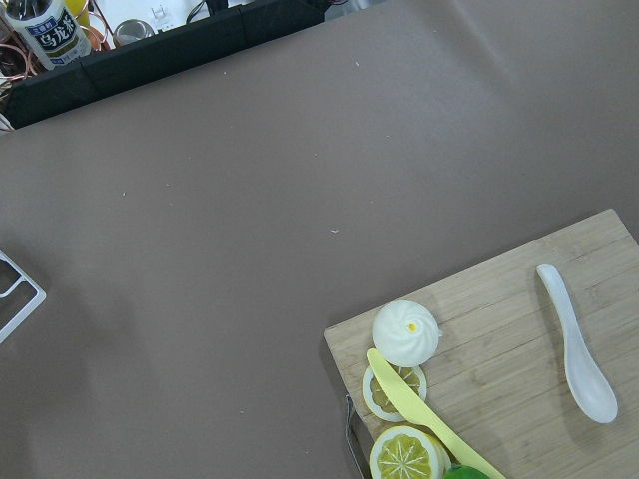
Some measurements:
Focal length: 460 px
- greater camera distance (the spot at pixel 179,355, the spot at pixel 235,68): The spot at pixel 235,68.
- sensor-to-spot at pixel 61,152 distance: 522 mm.
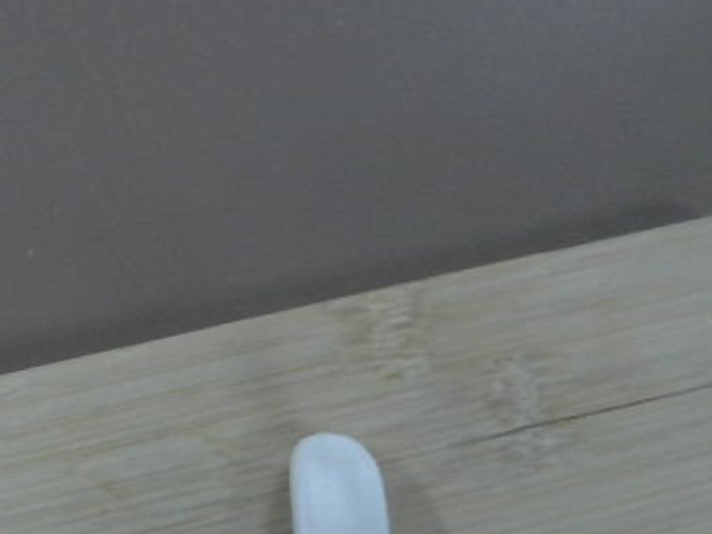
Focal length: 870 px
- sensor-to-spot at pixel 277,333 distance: 179 mm.
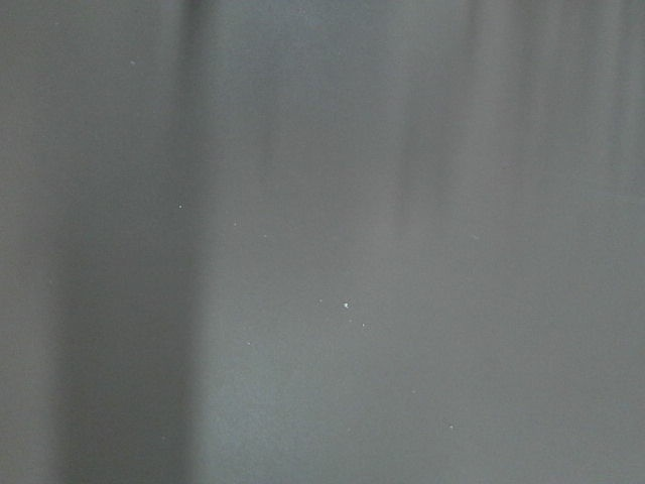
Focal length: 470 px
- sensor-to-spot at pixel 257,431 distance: 334 mm.
